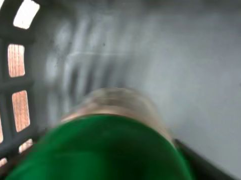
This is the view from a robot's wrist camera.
How far away does pixel (179,147) sit from the point where this was shot? Roughly is fine. Don't use digits.
Eighty-one millimetres.
How far away does pixel (46,67) sit from the point where this was shot? Roughly is fine. Don't use digits.
One hundred sixteen millimetres.
How far away does pixel (118,75) sit from the point where this was shot? Roughly is fine. Don't use digits.
One hundred nineteen millimetres.
How far away does pixel (88,13) sit from the point where this was shot? Roughly is fine. Don't use digits.
One hundred ten millimetres.
How far away does pixel (115,74) sit from the point where this was shot? Roughly is fine. Don't use digits.
One hundred nineteen millimetres.
